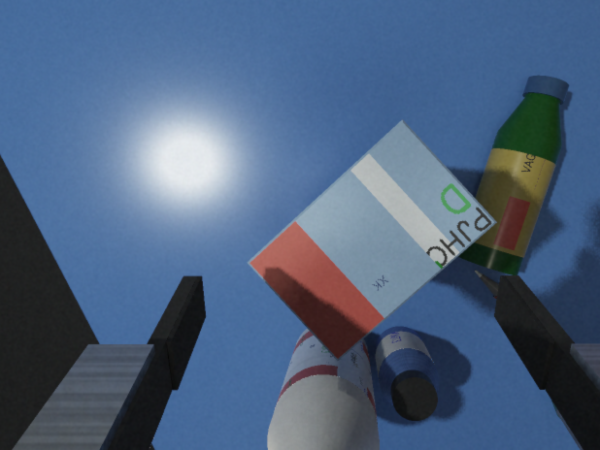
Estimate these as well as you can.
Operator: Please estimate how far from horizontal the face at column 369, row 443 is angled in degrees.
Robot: 64
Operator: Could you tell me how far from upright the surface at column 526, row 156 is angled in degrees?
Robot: 78
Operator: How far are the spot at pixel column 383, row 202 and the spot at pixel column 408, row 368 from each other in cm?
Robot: 20.5
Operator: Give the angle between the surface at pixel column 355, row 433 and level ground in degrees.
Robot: 64
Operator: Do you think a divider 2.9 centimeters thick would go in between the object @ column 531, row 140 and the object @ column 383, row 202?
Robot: Yes
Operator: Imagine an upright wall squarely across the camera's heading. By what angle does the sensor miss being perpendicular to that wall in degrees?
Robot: 7
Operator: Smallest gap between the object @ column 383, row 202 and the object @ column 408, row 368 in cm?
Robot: 7.1
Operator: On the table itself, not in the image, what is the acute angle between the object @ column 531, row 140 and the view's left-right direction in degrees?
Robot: 73
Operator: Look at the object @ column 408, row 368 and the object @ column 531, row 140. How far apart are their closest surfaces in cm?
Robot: 7.4
